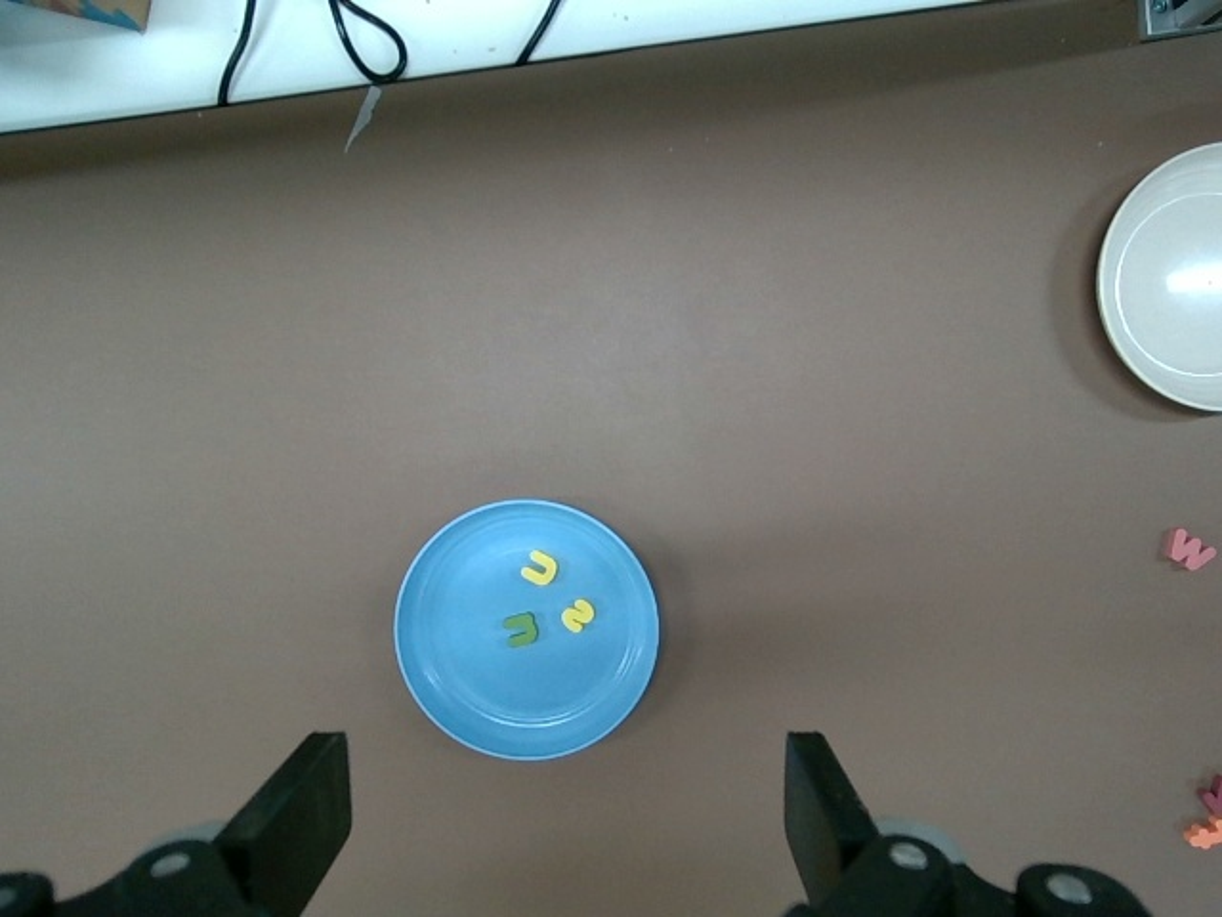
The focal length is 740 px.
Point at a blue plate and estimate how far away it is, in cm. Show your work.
Position in the image: (527, 606)
Endpoints: (396, 630), (657, 630)
Apparent span = 657 − 396 = 261 px
Physical span ≈ 19.7 cm
Depth = focal length × physical span / apparent span = 740 × 19.7 / 261 = 55.9 cm
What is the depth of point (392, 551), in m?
0.58
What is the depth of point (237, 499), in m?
0.57
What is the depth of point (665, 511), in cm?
57.4
